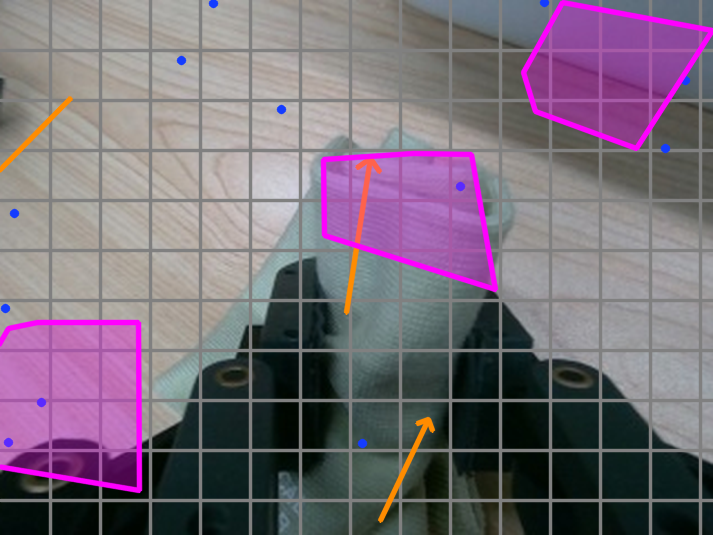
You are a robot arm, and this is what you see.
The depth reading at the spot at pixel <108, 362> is 13.4 cm.
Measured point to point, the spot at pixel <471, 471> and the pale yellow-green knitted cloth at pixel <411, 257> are 3.7 cm apart.
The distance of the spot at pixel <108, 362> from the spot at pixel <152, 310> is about 1.9 cm.
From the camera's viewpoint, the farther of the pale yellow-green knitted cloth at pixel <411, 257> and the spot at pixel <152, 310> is the spot at pixel <152, 310>.
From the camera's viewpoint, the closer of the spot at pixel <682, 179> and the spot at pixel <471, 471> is the spot at pixel <471, 471>.
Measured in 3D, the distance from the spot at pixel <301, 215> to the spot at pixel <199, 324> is 4.6 cm.
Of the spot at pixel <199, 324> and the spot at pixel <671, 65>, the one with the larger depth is the spot at pixel <199, 324>.
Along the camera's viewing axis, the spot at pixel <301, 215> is 11.0 cm out.
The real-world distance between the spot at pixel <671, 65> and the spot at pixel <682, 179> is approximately 2.5 cm.
